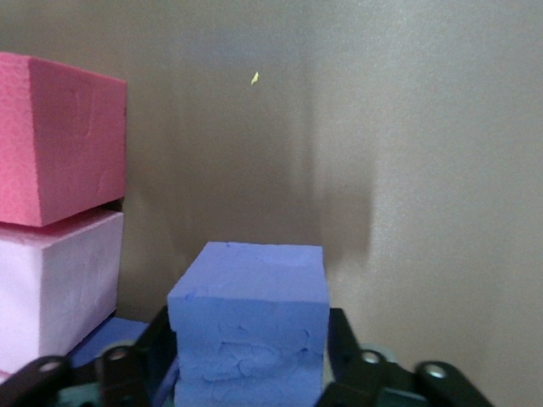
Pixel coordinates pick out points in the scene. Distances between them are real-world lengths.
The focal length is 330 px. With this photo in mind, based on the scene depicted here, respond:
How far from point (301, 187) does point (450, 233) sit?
0.078 metres

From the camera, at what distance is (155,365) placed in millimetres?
123

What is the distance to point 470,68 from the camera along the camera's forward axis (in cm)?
14.7

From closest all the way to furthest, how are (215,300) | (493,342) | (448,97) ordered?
(215,300) < (448,97) < (493,342)

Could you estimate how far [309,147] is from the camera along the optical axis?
162mm

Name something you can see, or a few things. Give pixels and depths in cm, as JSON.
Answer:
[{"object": "reddish-pink block", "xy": [51, 140], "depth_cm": 12.0}, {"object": "pale pink block", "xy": [51, 287], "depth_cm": 13.3}]

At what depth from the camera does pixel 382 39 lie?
0.148 meters

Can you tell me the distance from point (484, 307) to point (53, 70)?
0.222m

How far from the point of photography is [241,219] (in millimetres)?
173

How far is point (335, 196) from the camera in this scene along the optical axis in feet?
0.544

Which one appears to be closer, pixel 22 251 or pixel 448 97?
pixel 22 251

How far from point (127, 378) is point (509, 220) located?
0.579ft

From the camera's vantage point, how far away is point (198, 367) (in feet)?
0.421

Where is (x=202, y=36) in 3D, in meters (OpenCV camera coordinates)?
(-0.034, -0.081, 0.155)

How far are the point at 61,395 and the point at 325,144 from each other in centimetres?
14.0

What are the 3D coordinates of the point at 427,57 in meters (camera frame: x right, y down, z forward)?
(0.069, -0.068, 0.147)

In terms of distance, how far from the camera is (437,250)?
0.167 m

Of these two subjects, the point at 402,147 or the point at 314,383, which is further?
the point at 402,147
